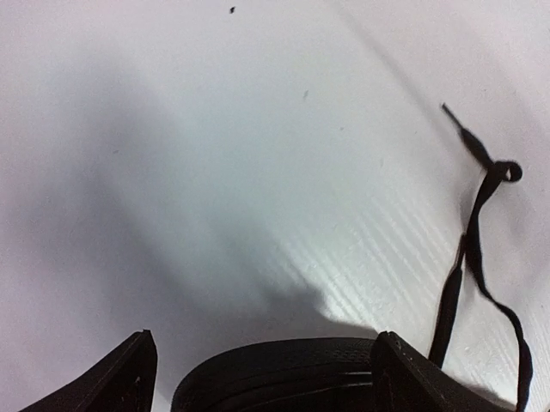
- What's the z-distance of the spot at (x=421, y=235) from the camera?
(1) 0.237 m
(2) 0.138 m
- (2)
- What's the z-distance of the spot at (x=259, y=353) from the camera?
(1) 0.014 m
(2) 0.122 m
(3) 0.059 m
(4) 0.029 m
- (2)
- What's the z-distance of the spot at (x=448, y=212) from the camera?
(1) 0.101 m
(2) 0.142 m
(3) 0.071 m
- (2)
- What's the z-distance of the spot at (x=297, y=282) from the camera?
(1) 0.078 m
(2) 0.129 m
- (2)
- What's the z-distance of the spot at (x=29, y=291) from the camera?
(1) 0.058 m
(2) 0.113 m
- (2)
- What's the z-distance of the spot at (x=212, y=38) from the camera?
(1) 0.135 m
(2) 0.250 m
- (1)
